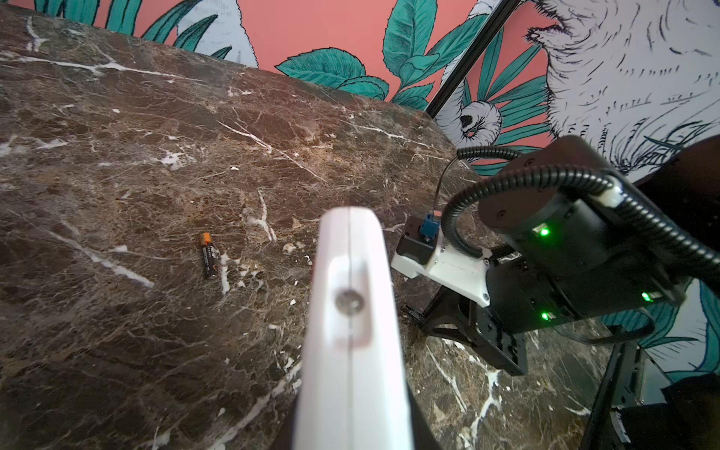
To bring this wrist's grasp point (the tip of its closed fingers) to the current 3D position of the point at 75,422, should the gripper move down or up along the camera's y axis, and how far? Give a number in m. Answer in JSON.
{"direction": "down", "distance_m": 0.064}

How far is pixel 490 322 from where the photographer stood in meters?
0.223

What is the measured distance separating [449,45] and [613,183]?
0.748 m

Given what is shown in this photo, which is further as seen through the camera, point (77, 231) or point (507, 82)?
point (507, 82)

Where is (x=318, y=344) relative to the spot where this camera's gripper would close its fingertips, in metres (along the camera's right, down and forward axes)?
(-0.008, -0.020, -0.028)

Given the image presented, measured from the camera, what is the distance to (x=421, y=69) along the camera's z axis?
29.03 inches

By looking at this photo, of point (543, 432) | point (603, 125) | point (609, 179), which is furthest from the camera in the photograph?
point (603, 125)

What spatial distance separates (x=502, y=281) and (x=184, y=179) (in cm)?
33.5

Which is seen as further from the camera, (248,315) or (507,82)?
(507,82)

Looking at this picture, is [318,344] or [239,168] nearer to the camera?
[318,344]

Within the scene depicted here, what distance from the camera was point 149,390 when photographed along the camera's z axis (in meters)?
0.173

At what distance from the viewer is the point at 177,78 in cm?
36.7

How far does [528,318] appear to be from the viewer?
0.210 meters

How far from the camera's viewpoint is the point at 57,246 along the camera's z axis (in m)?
0.194

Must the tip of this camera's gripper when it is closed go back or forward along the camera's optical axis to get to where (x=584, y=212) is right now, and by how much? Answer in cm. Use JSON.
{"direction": "forward", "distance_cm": 5.1}

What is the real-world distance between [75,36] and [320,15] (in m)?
0.382

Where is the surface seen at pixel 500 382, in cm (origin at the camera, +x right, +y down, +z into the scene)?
(18.5, 19.3, 31.5)

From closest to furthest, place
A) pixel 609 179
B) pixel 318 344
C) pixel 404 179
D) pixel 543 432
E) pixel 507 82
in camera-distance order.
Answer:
pixel 318 344, pixel 609 179, pixel 543 432, pixel 404 179, pixel 507 82

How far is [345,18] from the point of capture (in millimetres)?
540

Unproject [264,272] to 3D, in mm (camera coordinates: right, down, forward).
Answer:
(-90, 53, 259)

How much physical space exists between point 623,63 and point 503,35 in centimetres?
28.4

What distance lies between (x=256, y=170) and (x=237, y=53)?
30.2 cm

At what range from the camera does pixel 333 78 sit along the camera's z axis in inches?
24.76

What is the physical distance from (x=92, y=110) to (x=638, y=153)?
0.917 metres

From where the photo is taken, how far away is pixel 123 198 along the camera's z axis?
23.7 centimetres

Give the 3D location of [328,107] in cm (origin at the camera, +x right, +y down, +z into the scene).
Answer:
(-5.1, -21.5, 53.1)

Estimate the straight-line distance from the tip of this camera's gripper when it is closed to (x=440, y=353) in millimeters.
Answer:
254
